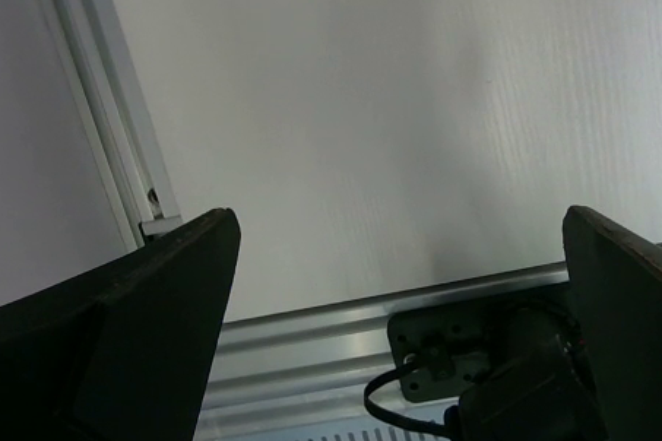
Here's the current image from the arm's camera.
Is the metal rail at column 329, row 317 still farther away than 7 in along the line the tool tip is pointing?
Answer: no
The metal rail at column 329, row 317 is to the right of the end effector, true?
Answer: no
